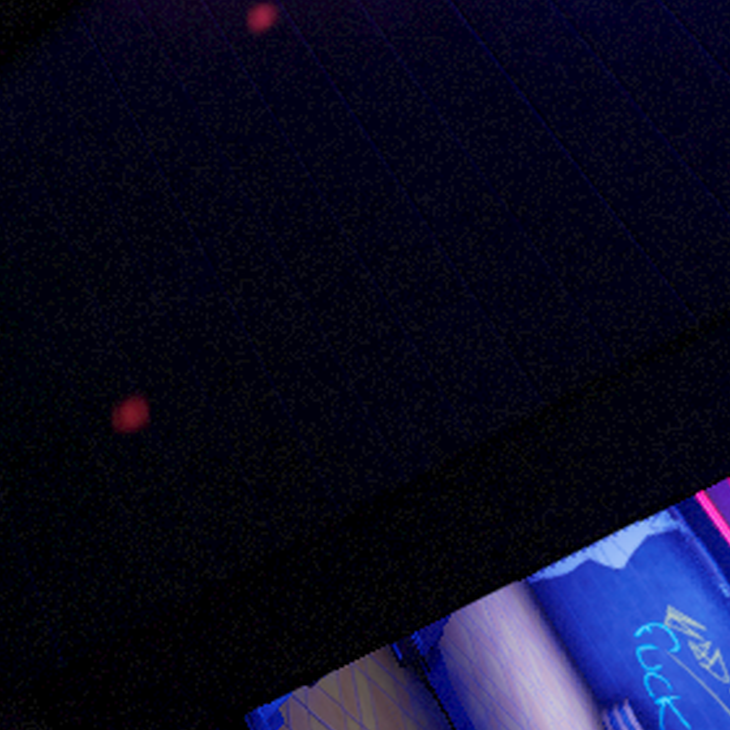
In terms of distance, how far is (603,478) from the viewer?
600 centimetres

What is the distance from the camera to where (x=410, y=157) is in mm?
5815

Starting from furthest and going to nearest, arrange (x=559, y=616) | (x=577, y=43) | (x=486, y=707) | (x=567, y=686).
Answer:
(x=559, y=616) > (x=567, y=686) > (x=486, y=707) > (x=577, y=43)

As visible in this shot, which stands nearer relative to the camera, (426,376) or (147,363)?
(426,376)

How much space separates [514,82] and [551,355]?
1.81m

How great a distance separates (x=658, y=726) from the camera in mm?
25869

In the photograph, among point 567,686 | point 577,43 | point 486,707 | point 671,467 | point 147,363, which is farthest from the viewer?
point 567,686

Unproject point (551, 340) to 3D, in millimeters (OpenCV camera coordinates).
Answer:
(1114, -216, 5619)

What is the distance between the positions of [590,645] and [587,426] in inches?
856

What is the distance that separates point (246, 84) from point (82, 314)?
226 centimetres

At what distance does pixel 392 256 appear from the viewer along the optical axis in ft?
19.2

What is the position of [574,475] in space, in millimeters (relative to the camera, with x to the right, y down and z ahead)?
(1288, 634, 6049)

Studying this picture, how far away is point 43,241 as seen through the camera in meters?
6.57

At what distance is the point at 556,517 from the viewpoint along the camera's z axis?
239 inches

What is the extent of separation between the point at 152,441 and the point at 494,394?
249cm

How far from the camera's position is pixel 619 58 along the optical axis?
5.48 metres

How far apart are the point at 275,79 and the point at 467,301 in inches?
85.7

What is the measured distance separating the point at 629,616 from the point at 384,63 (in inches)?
896

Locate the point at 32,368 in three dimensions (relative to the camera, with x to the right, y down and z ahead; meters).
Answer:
(-2.71, 0.03, 6.59)

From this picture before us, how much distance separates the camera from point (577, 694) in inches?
957

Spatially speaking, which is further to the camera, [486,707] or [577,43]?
[486,707]

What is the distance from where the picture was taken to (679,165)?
17.8ft

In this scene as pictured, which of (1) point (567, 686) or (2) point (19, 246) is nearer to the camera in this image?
(2) point (19, 246)
